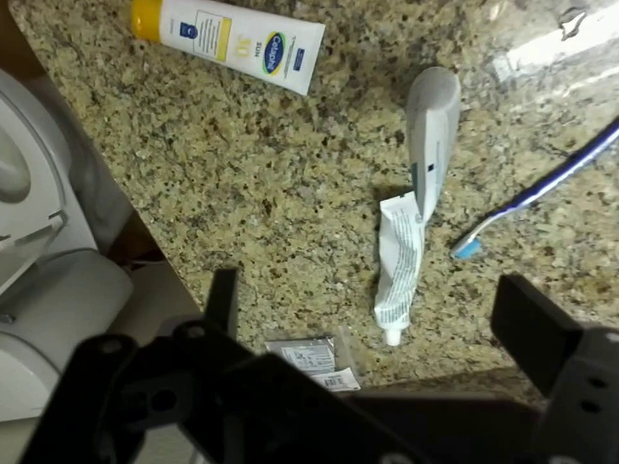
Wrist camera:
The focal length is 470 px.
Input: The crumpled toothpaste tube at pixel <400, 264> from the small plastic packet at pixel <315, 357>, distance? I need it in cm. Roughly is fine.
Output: The Euclidean distance from the crumpled toothpaste tube at pixel <400, 264> to the small plastic packet at pixel <315, 357> measures 18 centimetres.
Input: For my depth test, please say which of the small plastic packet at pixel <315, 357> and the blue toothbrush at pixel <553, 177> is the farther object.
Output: Measured from the camera, the farther of the small plastic packet at pixel <315, 357> and the blue toothbrush at pixel <553, 177> is the small plastic packet.
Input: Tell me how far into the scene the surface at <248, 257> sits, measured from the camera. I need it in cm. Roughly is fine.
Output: From the viewpoint of this photo, the surface at <248, 257> is 52 centimetres away.
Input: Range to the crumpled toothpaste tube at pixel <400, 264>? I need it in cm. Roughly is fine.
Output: The crumpled toothpaste tube at pixel <400, 264> appears at a camera distance of 45 centimetres.
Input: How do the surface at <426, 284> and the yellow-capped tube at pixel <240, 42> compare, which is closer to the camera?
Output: Of the yellow-capped tube at pixel <240, 42> and the surface at <426, 284>, the one nearer the lens is the yellow-capped tube at pixel <240, 42>.
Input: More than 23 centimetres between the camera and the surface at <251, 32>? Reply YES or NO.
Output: YES.
